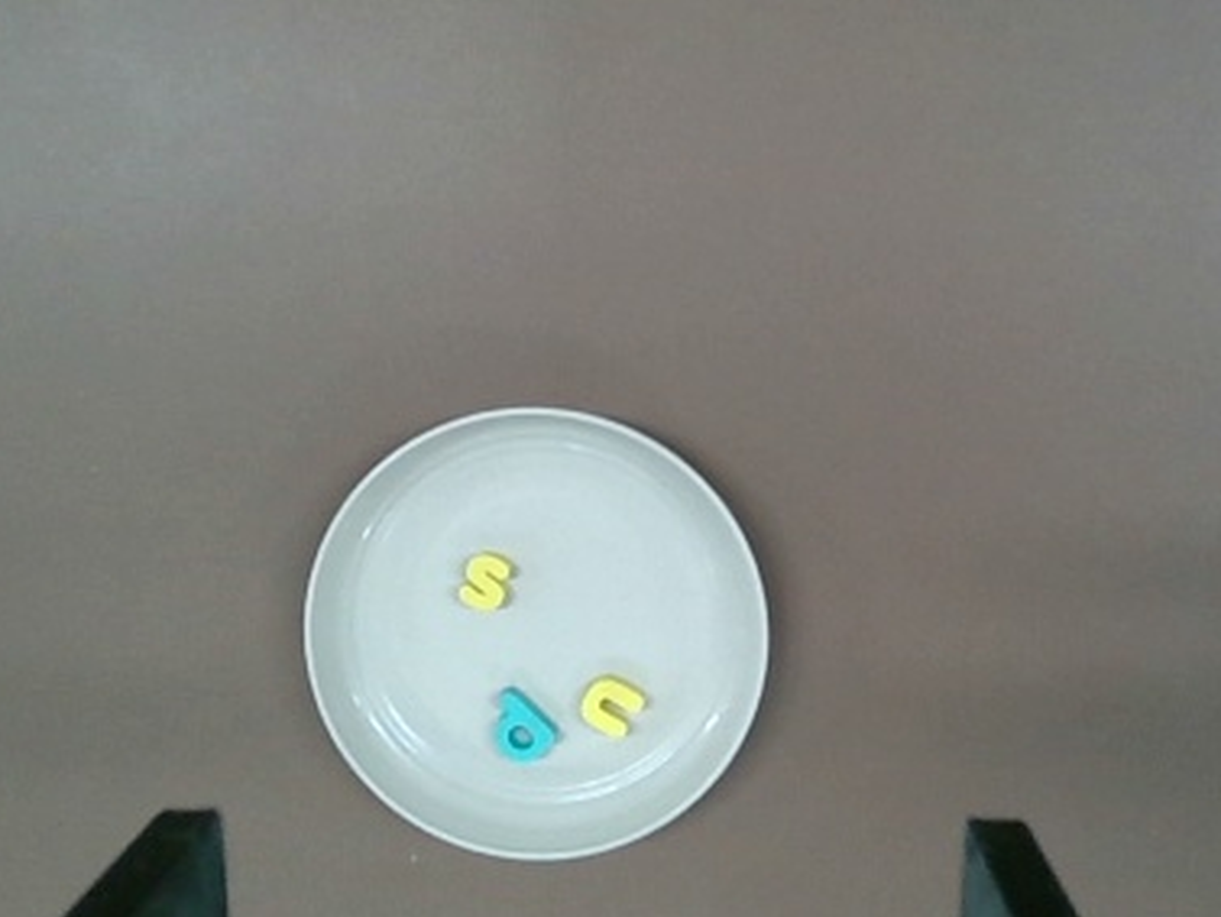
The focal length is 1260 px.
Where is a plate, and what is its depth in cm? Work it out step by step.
Pixel: (532, 565)
Opposite edges: (306, 633), (765, 633)
Size in pixels = 765 - 306 = 459 px
True size ≈ 19.7 cm
Depth = focal length * true size / size in pixels = 1260 * 19.7 / 459 = 54.1 cm
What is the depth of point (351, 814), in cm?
57.0
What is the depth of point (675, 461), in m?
0.52
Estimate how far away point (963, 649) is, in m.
0.55
